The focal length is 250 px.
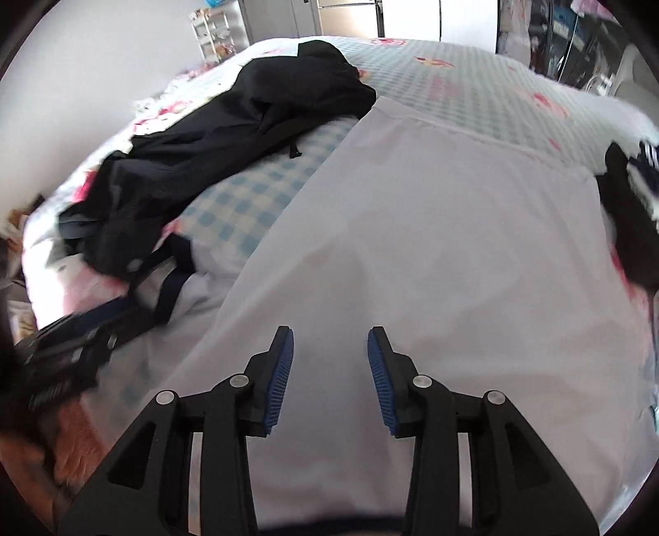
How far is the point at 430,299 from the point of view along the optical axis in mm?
154

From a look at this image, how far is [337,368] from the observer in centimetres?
13.5

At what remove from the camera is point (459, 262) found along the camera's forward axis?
0.540 ft

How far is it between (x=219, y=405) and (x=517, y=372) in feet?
0.515

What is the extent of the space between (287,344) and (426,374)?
0.261 feet

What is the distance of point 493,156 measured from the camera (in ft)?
0.749

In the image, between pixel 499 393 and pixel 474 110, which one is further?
pixel 474 110

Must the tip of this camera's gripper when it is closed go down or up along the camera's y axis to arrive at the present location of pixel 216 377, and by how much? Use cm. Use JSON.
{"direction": "down", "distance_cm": 2.7}

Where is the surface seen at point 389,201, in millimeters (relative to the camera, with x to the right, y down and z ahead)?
(54, -59, 209)

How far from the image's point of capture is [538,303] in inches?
5.27

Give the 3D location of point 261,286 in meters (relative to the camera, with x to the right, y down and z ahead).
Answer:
(-0.041, 0.011, 0.157)

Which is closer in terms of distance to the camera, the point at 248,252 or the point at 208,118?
the point at 248,252

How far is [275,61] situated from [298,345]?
17.56 inches

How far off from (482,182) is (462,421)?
0.229m

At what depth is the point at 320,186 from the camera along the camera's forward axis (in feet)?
0.748

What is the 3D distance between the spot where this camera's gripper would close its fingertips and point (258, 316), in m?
0.046

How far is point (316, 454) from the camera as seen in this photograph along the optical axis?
11.1 centimetres

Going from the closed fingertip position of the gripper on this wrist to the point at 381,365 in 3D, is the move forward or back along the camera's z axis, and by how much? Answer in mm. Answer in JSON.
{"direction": "back", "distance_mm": 37}

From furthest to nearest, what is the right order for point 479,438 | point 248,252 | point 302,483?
point 248,252 > point 302,483 > point 479,438

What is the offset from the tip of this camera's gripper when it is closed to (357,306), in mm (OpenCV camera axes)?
(17, -13, 24)

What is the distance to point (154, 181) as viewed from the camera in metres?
0.275

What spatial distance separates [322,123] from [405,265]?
0.872 feet

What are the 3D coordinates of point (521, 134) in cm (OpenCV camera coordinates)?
(28.3, -19.6, 24.8)

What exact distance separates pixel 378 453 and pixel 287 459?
0.164 feet

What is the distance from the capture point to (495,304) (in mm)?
141

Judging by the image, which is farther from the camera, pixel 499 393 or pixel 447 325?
pixel 447 325

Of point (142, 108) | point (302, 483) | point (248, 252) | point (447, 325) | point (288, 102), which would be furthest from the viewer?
point (142, 108)
